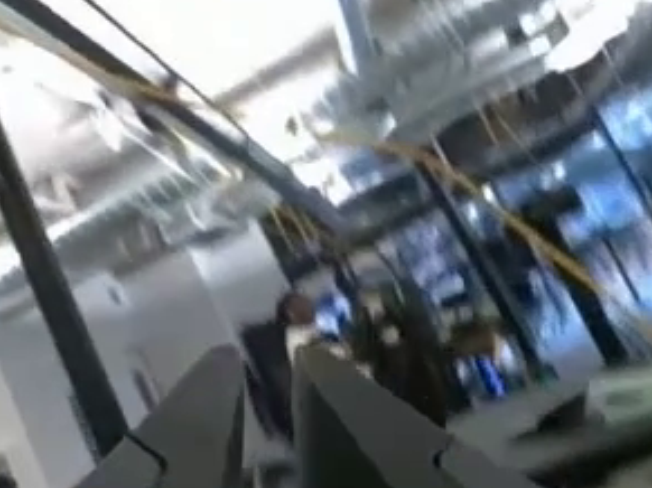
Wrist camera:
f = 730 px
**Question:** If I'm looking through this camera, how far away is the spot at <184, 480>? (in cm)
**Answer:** 6.4 centimeters

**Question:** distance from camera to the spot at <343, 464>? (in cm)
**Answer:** 8.3 centimeters

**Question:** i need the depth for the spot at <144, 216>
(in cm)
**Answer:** 530.0 centimeters

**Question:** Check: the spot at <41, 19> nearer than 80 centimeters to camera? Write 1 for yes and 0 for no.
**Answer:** 0

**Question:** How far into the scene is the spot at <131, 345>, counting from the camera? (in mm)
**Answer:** 5158 millimeters

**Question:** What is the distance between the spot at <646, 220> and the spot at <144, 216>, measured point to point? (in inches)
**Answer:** 142.6 inches

